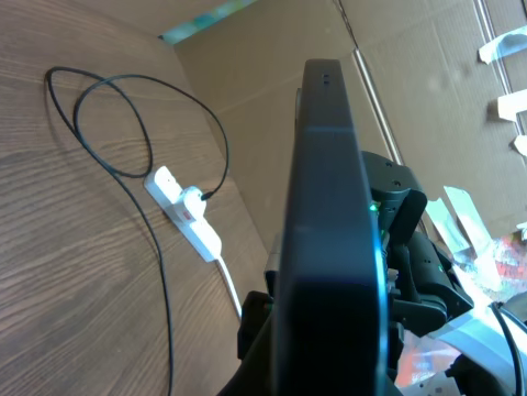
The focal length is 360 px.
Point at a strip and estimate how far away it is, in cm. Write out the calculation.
Location: (445, 223)
Edges: (431, 201), (461, 250)
Apparent span = √((461 − 431)² + (250 − 201)²) = 57 px
Actual span ≈ 16.2 cm
Depth = focal length × actual span ÷ apparent span = 360 × 16.2 ÷ 57 = 102.3 cm
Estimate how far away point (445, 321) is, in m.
0.278
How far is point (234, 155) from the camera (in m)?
1.004
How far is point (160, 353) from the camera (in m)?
0.499
